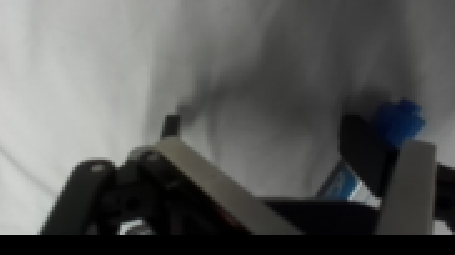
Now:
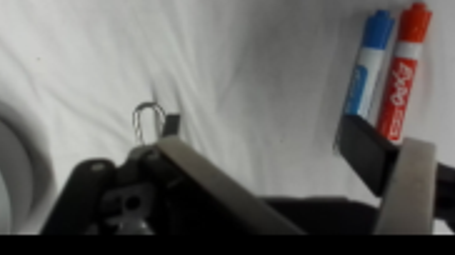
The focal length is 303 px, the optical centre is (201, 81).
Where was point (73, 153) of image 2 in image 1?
[11, 222]
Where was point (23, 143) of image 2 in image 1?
out of view
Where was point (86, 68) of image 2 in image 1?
[50, 118]
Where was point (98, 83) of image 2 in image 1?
[66, 144]
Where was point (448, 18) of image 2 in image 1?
out of view
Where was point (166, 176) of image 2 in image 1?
on the gripper
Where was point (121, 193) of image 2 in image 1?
on the gripper
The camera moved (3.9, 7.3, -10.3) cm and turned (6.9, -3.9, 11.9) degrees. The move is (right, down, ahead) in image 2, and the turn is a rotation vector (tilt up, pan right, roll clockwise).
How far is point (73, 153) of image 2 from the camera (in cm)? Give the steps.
Match in image 1: (11, 222)
Lens distortion: small
With the camera's turn undone = (11, 222) rotated by (-6.9, 3.9, -11.9) degrees = (63, 299)
Disparity in y = 299 - 153 = 146 px
Pixels from centre = 299 - 81 = 218 px
Depth = (focal length · move down - pixels from centre · move ahead) / disparity = (303 · 7.3 - 218 · (-10.3)) / 146 = (2211.9 - (-2245.4)) / 146 = 4457.3 / 146 = 30.5 cm
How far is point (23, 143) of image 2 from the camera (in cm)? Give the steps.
Match in image 1: out of view, so can't triangulate
Depth ≈ 31.0 cm
